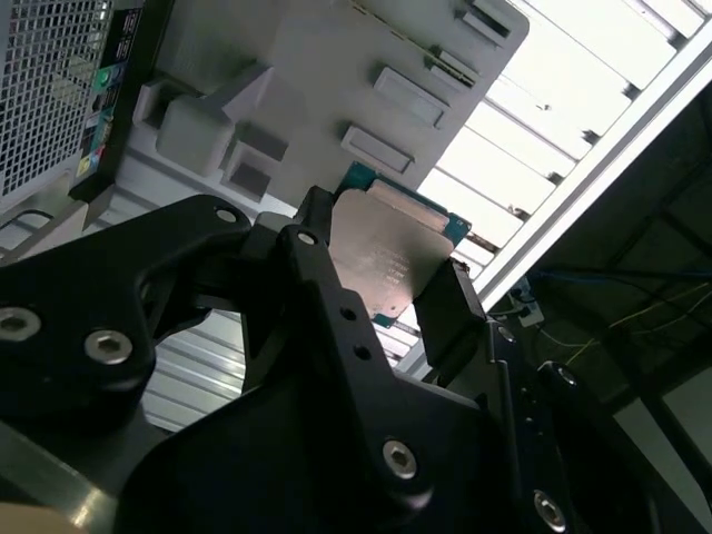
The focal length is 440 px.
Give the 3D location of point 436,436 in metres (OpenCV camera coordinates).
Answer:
(0.015, 0.031, 0.078)

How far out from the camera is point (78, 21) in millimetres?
226

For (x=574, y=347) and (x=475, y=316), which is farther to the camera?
(x=574, y=347)

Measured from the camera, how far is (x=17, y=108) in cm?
21.4

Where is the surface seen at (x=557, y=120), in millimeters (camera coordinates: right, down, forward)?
(157, -111, 337)

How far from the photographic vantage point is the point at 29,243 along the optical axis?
26.9 cm

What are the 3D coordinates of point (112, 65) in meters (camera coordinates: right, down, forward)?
(-0.158, -0.131, 0.286)

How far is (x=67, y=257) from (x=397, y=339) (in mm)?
410

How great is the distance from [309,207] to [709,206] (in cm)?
150.2

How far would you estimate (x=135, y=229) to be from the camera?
0.278ft

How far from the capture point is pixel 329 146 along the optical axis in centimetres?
34.4

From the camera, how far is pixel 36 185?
0.264 metres

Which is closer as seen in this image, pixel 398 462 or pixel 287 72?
pixel 398 462

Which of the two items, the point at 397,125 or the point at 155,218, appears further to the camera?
the point at 397,125

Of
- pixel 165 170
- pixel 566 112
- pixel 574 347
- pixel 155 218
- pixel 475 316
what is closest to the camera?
pixel 155 218

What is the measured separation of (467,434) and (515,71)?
30.7cm

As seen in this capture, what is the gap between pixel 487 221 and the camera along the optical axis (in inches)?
15.13

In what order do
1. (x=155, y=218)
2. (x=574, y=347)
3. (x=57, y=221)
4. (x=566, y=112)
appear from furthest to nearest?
(x=574, y=347), (x=566, y=112), (x=57, y=221), (x=155, y=218)

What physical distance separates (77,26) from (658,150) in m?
1.334

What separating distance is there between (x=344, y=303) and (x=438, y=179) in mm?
295

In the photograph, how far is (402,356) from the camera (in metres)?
0.475

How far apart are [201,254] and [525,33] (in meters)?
0.295

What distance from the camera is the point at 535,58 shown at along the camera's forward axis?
313mm
